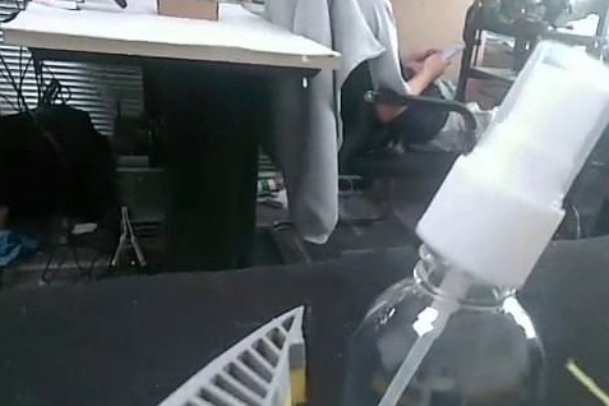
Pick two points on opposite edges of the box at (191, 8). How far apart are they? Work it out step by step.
Physical span ≈ 17.4 cm
Edges: (158, 3), (218, 12)
Span in the image = √((218 - 158)² + (12 - 3)²) = 61 px
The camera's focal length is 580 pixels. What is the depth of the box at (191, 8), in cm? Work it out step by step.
Distance from the camera = focal length · physical span / span in the image = 580 · 17.4 / 61 = 165.4 cm
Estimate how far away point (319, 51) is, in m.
1.370
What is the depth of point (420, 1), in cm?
254.3
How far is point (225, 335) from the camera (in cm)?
26.8
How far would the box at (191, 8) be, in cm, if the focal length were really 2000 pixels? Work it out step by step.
Distance from the camera = focal length · physical span / span in the image = 2000 · 17.4 / 61 = 570.5 cm
